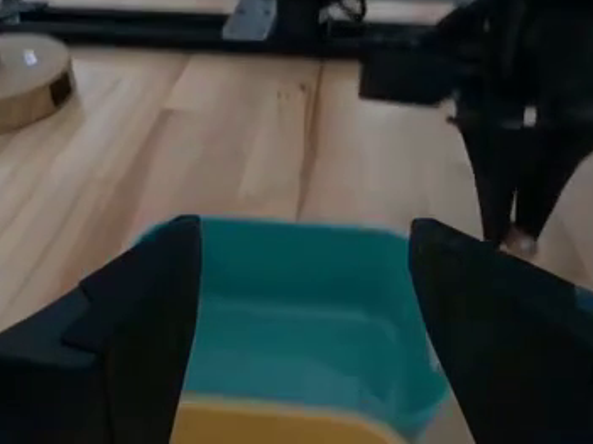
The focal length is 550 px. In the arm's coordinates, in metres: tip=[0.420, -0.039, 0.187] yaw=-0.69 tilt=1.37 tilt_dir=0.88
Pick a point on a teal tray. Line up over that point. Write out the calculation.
Teal tray: at (311, 333)
Spot straight below the gripper: below the picture
Error right in the picture ~ 0.024 m
Error up in the picture ~ 0.121 m
Picture right, in the arm's axes = (cos(yaw), sin(yaw)) = (cos(-0.69), sin(-0.69)) = (0.771, -0.637)
Picture up, in the arm's axes = (-sin(yaw), cos(yaw)) = (0.637, 0.771)
Move = error right * picture right + error up * picture up = 0.024 * (0.771, -0.637) + 0.121 * (0.637, 0.771) = (0.096, 0.078) m
Target = tip + move = (0.420, -0.039) + (0.096, 0.078) = (0.516, 0.039) m
Length of the move = sqrt(0.096**2 + 0.078**2) = 0.124 m
Lined up to begin with (within 0.02 m)? 0.124 >= 0.02, so no
